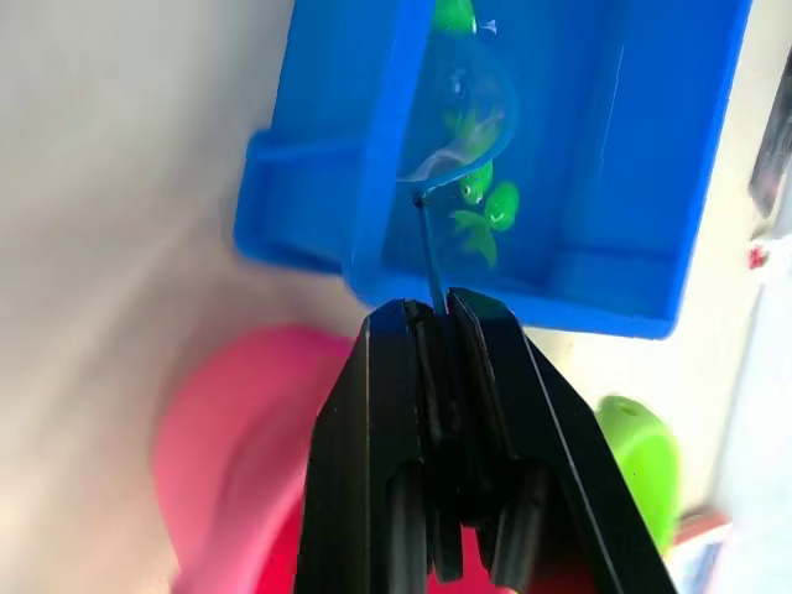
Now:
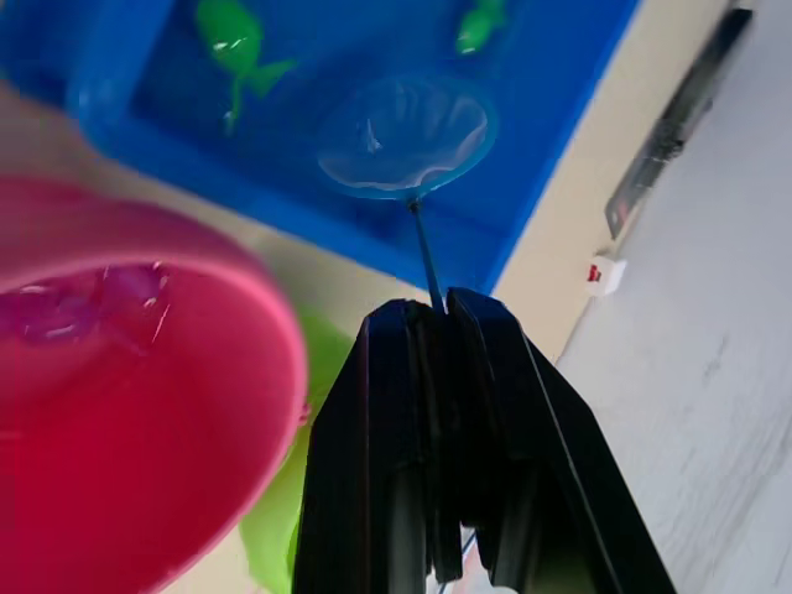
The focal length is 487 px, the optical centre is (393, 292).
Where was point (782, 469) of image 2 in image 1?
out of view
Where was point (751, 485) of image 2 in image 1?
out of view
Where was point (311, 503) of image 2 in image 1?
on the gripper
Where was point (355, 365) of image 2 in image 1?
on the gripper
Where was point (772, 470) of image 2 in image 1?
out of view
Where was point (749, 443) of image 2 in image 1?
out of view
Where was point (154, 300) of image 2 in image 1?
hidden
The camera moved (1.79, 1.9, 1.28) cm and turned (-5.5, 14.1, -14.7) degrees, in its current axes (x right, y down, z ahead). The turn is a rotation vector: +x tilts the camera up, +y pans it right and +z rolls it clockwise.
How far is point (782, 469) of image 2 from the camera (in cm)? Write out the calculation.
Match in image 1: out of view, so can't triangulate
Estimated depth ≈ 52.1 cm
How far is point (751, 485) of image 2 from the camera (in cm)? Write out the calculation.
Match in image 1: out of view, so can't triangulate
Estimated depth ≈ 53.2 cm
